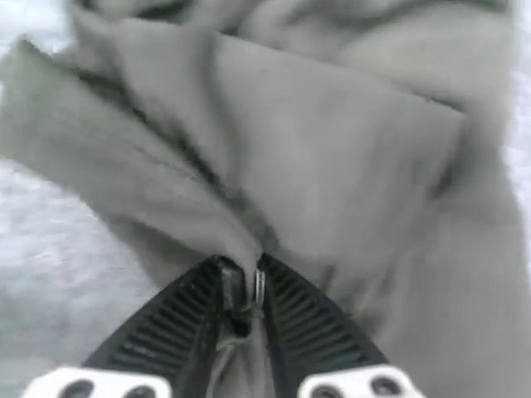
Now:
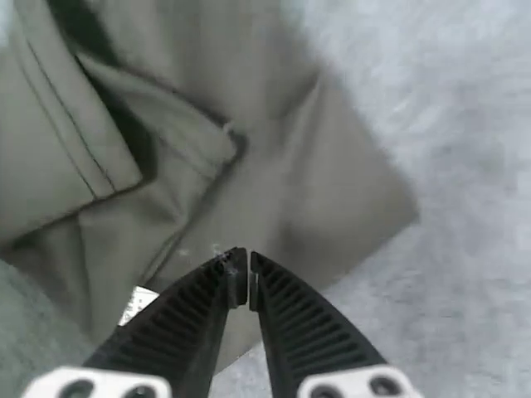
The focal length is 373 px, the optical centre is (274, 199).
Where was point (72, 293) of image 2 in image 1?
hidden
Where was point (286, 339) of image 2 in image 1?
on the gripper
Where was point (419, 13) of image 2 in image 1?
out of view
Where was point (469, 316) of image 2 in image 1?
out of view
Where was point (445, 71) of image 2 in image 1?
out of view
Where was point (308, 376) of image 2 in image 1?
on the gripper
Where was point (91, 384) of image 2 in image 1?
on the gripper
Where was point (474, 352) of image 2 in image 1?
out of view
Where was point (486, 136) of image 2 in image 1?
out of view
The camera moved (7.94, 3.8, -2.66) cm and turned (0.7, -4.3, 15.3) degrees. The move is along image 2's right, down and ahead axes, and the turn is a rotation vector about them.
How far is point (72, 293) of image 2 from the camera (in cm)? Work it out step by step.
Same point in image 1: hidden, so can't triangulate
Estimated depth ≈ 18.1 cm
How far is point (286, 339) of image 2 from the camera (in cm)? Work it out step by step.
Same point in image 1: it moves with the camera, so can't triangulate
Estimated depth ≈ 9.0 cm
